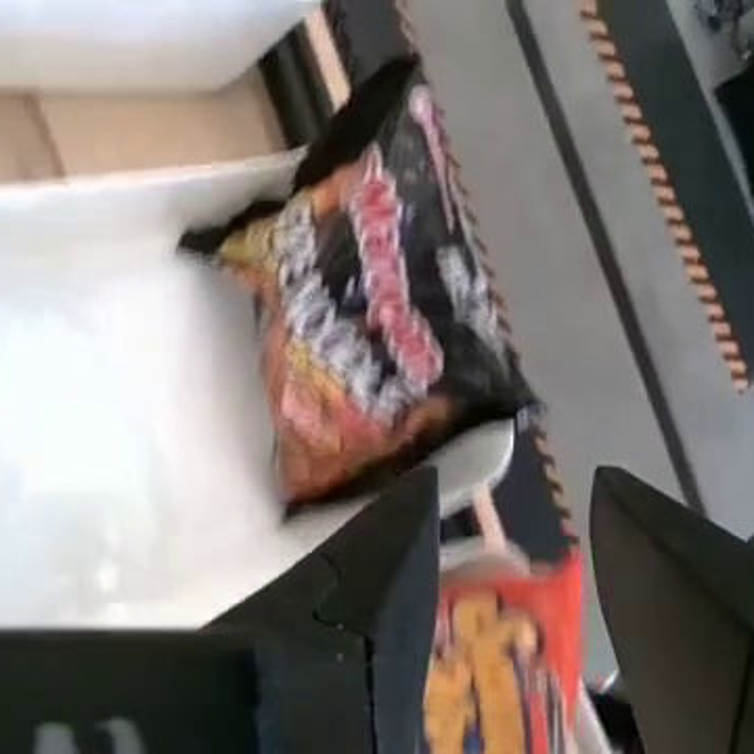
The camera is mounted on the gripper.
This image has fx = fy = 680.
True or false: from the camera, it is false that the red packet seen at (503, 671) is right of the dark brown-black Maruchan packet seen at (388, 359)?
False
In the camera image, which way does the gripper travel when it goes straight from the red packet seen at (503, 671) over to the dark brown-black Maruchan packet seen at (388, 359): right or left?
Left
